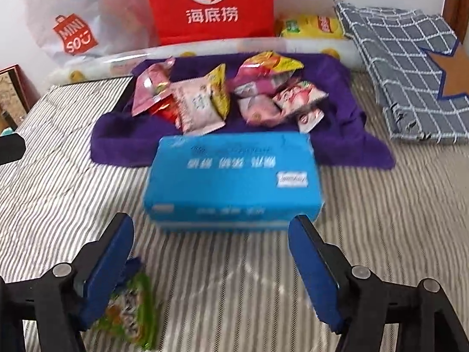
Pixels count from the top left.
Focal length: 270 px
| the blue tissue box physical width (cm) | 9 |
| the blue tissue box major axis length (cm) | 16 |
| distance from camera to the blue tissue box (cm) | 22 |
| range to the green packet (cm) | 18 |
